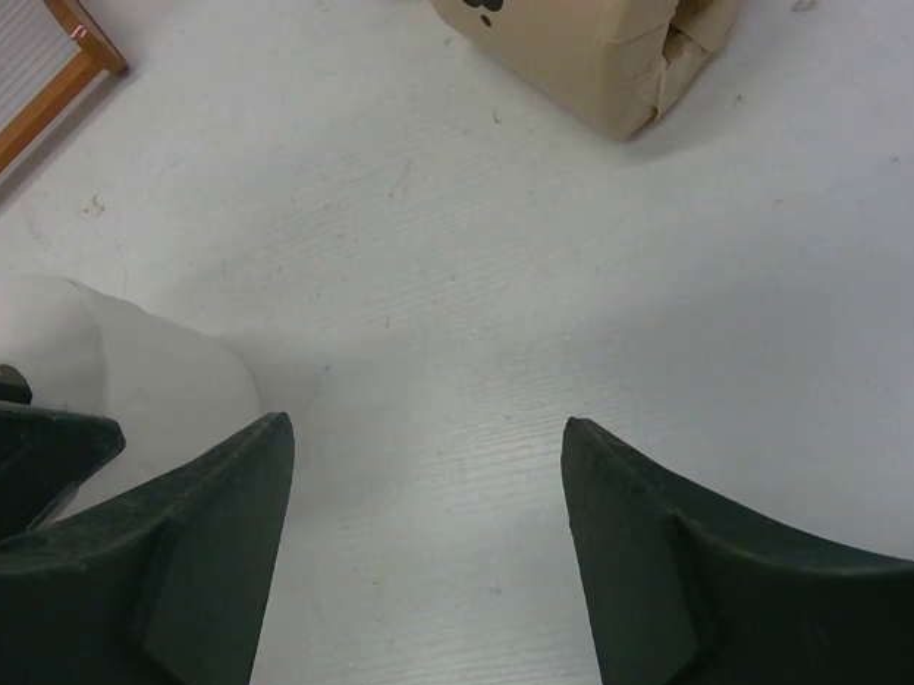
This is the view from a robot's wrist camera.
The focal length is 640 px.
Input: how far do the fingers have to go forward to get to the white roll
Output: 65 mm
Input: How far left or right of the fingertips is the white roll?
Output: 118 mm to the left
